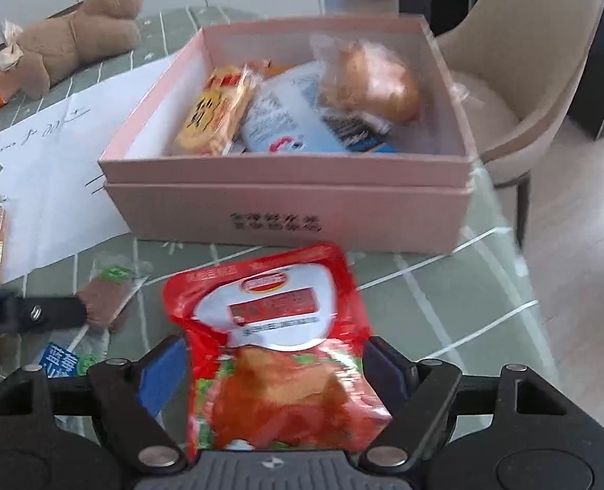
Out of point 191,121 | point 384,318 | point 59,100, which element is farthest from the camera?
point 59,100

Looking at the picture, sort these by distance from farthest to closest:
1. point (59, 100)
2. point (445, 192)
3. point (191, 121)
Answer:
1. point (59, 100)
2. point (191, 121)
3. point (445, 192)

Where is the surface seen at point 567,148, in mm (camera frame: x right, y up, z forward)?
(1189, 428, 1384)

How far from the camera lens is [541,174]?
130.2 cm

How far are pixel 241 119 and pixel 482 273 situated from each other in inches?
7.43

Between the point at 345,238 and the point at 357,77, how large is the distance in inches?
4.33

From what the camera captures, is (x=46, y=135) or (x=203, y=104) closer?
(x=203, y=104)

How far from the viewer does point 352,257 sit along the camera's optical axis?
0.711 ft

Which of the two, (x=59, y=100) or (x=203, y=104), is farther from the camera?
(x=59, y=100)

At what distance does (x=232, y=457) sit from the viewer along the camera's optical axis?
0.184 ft

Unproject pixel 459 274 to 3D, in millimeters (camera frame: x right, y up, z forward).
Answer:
(88, -16, 203)

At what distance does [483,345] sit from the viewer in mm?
177

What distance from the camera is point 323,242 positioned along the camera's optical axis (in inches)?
8.38

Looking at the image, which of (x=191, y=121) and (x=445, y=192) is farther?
(x=191, y=121)

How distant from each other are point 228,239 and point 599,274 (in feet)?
4.367

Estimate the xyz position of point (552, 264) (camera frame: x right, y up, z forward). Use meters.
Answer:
(0.824, -0.060, 1.073)

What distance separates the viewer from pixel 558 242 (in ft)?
3.660

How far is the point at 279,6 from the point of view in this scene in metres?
1.221

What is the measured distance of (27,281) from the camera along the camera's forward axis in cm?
22.9

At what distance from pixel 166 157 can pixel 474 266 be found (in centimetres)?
17.6

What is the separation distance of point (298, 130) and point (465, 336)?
0.550 feet

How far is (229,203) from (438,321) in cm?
12.5

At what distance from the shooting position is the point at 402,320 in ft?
0.625
